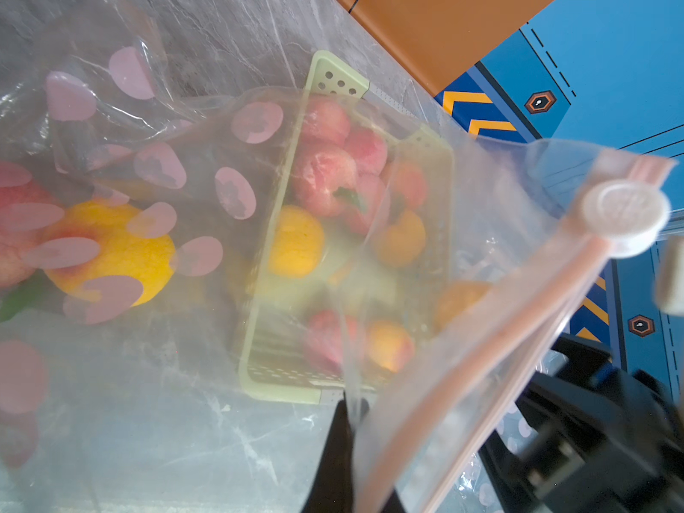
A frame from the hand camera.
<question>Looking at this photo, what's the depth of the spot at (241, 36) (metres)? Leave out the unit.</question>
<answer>0.326</answer>
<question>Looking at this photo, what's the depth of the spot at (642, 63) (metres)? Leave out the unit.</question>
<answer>0.400</answer>
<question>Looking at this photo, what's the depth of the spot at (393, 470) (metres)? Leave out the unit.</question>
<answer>0.067</answer>
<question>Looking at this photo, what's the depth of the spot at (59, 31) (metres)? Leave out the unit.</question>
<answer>0.241</answer>
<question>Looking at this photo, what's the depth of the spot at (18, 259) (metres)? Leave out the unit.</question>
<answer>0.203</answer>
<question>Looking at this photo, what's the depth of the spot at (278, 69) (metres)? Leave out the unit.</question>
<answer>0.345</answer>
